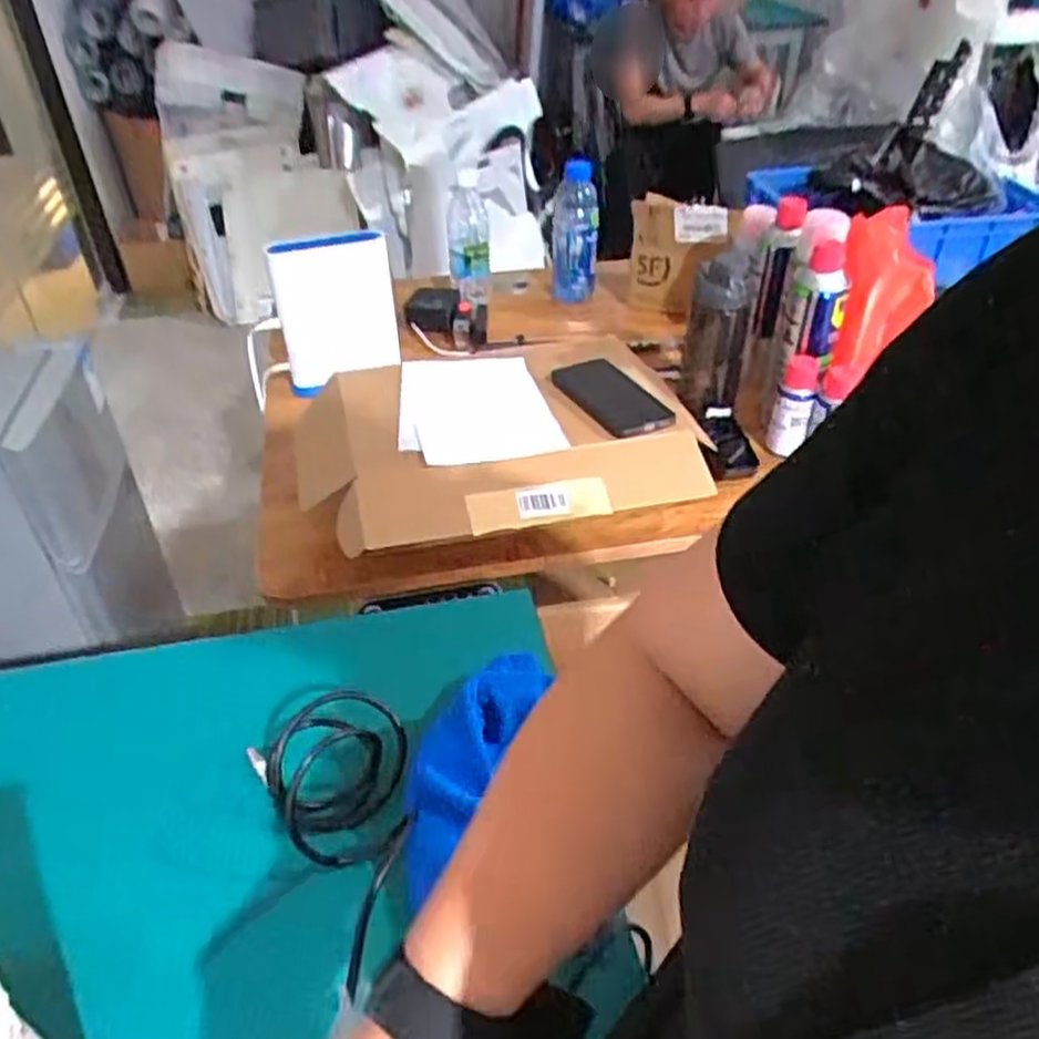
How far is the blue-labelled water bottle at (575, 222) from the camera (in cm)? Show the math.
Opposite edges: (578, 158), (572, 303)
True size: about 21.8 cm
Size in the image = sqrt((578 - 572)^2 + (303 - 158)^2) = 145 px
Focal length: about 840 px
Distance = focal length * true size / size in the image = 840 * 21.8 / 145 = 126.3 cm
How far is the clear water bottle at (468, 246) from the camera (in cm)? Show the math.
Opposite edges: (465, 169), (473, 306)
True size: about 20.1 cm
Size in the image = sqrt((473 - 465)^2 + (306 - 169)^2) = 137 px
Distance = focal length * true size / size in the image = 840 * 20.1 / 137 = 123.2 cm
